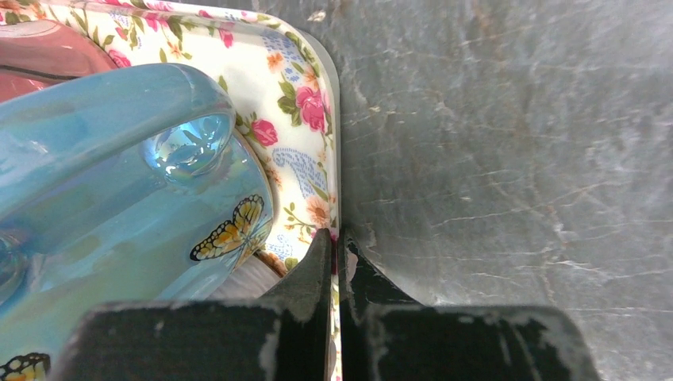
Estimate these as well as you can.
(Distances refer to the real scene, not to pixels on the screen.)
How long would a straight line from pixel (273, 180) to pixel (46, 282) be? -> 80 millimetres
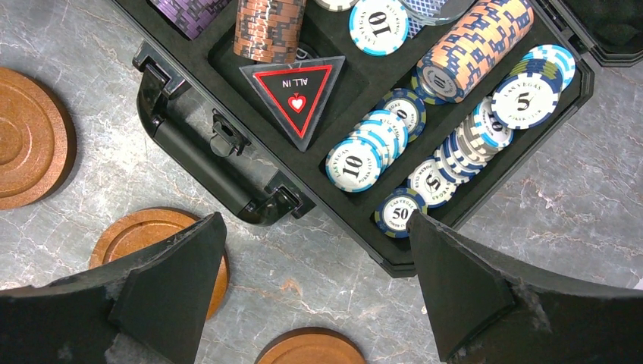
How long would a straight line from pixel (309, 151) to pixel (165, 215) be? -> 132 millimetres
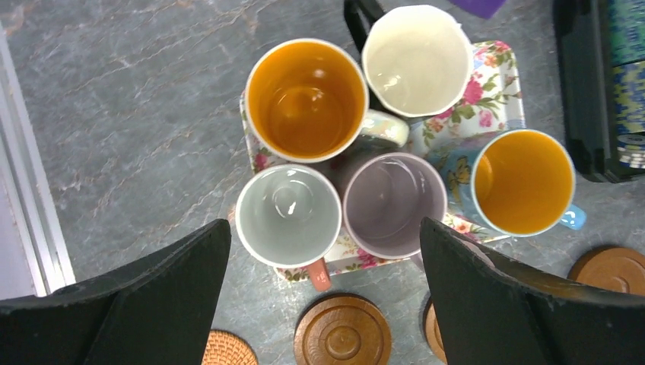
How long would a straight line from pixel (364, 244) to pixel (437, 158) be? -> 116 millimetres
